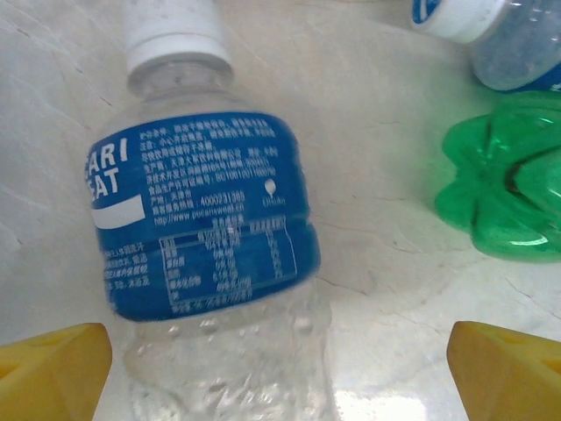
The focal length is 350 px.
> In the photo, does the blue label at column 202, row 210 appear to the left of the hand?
Yes.
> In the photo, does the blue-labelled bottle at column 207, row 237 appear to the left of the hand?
Yes.
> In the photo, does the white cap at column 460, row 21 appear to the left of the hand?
No.
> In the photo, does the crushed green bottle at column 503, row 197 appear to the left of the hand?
No.
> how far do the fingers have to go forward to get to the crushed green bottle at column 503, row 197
3.8 cm.
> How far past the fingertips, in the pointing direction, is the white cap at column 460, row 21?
7.0 cm.
